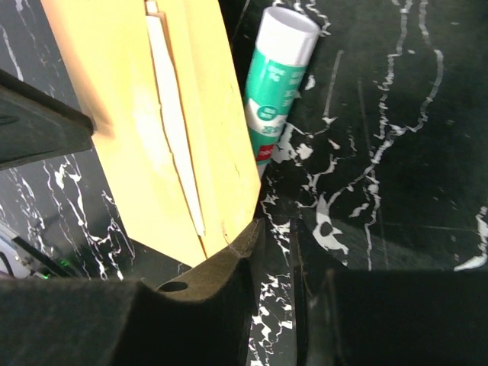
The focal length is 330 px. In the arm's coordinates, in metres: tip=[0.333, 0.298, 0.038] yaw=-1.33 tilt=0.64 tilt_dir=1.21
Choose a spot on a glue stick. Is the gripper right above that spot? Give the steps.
Glue stick: at (288, 32)
Going straight down, the gripper lands at: (298, 203)
Gap right in the image ≈ 0.007 m, after correcting for the viewing angle (in raw pixels, the point is left of the landing spot)
Gap up in the image ≈ 0.080 m
Image right, in the arm's axes = (cos(yaw), sin(yaw)) = (cos(-1.33), sin(-1.33)) = (0.238, -0.971)
Image up, in the arm's axes = (-sin(yaw), cos(yaw)) = (0.971, 0.238)
Move = gap right × image right + gap up × image up = 0.007 × (0.238, -0.971) + 0.080 × (0.971, 0.238) = (0.079, 0.012) m
Target = tip + move = (0.333, 0.298) + (0.079, 0.012) = (0.412, 0.310) m
Length of the move = √(0.079² + 0.012²) = 0.080 m
Lined up (within 0.02 m)? 0.080 ≥ 0.02, so no
